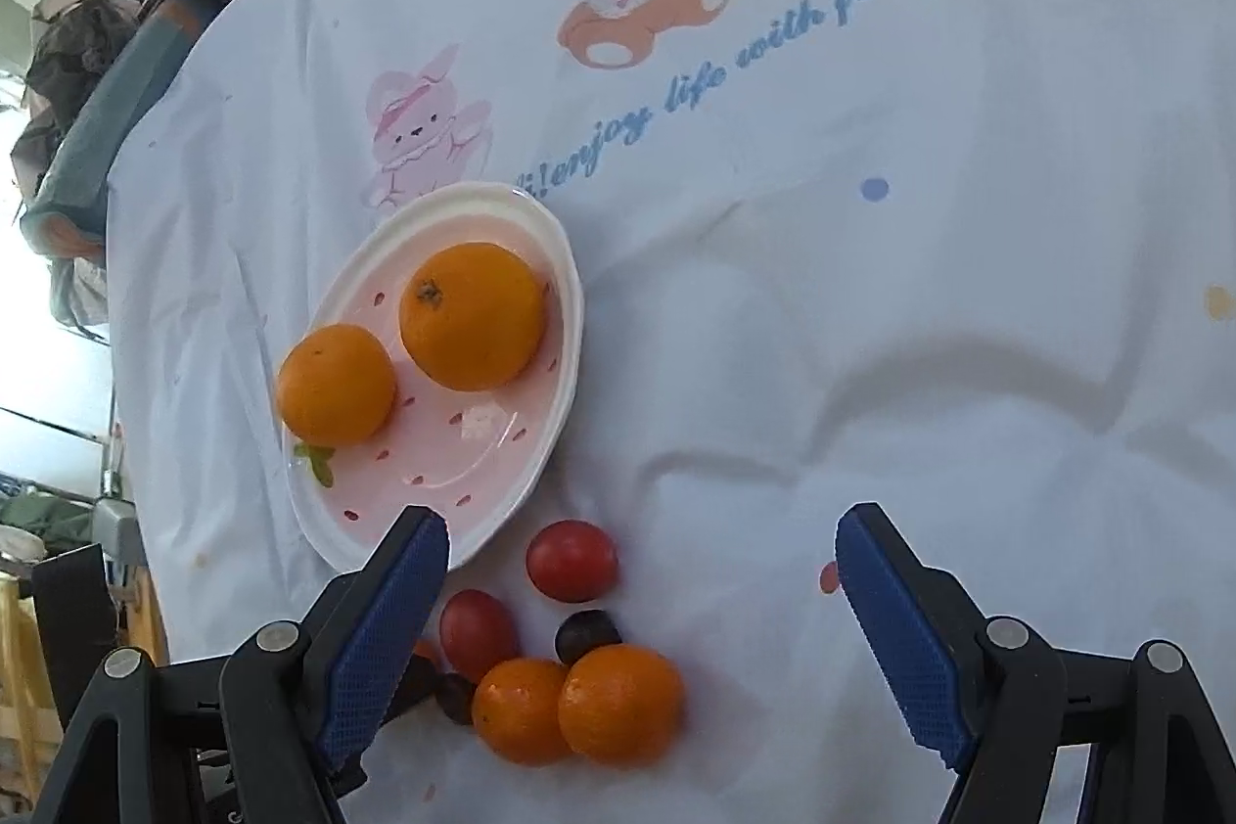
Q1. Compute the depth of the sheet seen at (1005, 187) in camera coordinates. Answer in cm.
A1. about 17.7 cm

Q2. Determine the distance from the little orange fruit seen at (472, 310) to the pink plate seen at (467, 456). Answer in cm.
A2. about 7.2 cm

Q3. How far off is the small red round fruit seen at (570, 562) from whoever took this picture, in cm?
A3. about 20.0 cm

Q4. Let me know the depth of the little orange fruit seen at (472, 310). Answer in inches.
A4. about 9.1 in

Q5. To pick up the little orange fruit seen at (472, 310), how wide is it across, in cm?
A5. about 6.1 cm

